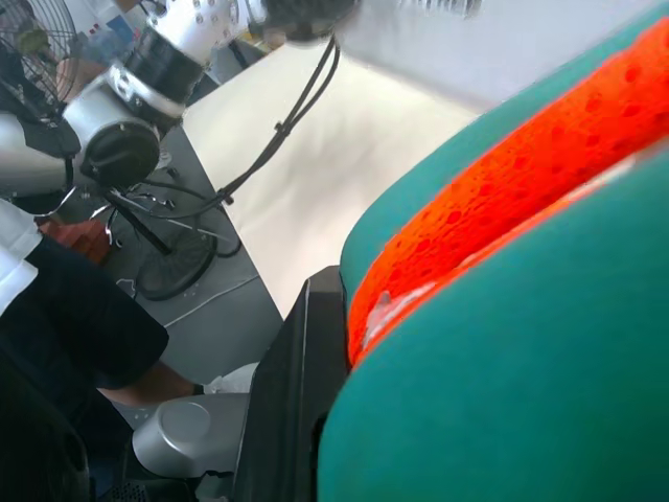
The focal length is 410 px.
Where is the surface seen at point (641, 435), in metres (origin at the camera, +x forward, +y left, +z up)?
(0.046, -0.035, -0.021)

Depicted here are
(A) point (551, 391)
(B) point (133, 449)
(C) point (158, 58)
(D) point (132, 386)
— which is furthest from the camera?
(D) point (132, 386)

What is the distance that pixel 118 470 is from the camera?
1.334 ft

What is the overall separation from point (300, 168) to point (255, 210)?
71 millimetres

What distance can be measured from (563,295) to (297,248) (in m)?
0.350

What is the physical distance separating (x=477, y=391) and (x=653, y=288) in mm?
24

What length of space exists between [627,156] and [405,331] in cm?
4.6

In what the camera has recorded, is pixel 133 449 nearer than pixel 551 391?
No

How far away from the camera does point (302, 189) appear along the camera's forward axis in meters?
0.448

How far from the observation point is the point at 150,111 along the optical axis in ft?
1.062

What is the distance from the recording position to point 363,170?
1.391 ft

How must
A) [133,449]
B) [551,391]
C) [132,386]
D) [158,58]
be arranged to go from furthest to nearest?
[132,386]
[133,449]
[158,58]
[551,391]

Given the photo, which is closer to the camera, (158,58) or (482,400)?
(482,400)

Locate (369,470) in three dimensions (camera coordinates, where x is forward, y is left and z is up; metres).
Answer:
(0.052, -0.005, -0.028)

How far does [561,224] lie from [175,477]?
1.531 feet

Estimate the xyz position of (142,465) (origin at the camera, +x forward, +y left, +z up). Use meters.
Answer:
(0.414, 0.188, -0.218)

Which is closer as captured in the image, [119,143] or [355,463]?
[355,463]

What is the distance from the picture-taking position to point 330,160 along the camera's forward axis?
1.508 ft

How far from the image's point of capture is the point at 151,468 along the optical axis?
41.1 cm

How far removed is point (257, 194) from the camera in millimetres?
474

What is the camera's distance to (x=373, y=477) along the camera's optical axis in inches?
2.04

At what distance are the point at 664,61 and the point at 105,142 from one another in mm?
340

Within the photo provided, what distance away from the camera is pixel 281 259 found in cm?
39.2
